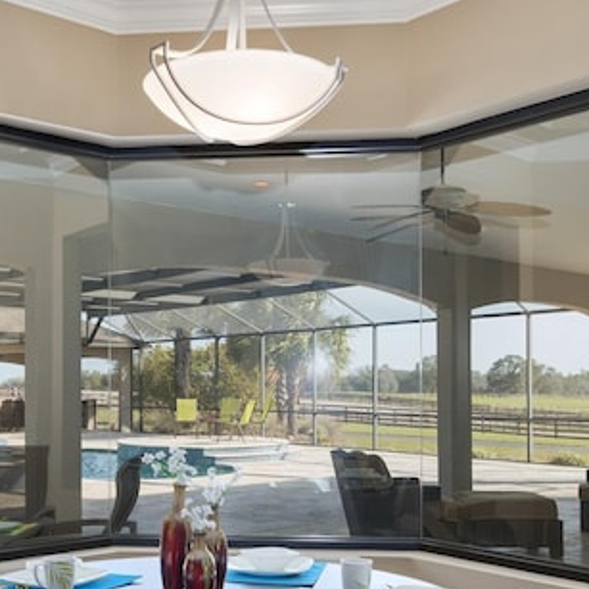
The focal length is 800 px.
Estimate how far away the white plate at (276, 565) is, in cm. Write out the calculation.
Endpoints: (229, 564), (314, 563)
Real span ≈ 27.8 cm
Apparent span = √((314 - 229)² + (564 - 563)²) = 85 px
Distance from the camera = focal length · real span / apparent span = 800 · 27.8 / 85 = 261.6 cm
